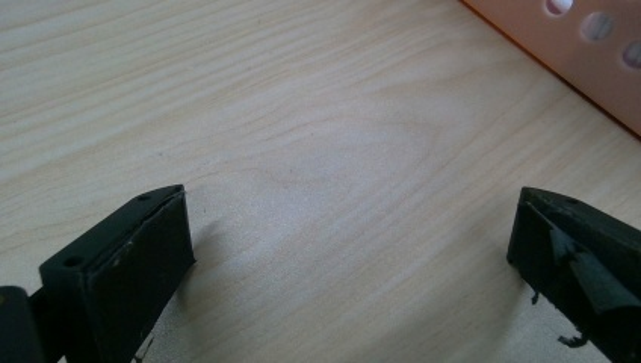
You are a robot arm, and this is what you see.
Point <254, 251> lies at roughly 98 millimetres from the camera.
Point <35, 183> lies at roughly 108 millimetres from the camera.
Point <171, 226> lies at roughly 76 millimetres from the camera.
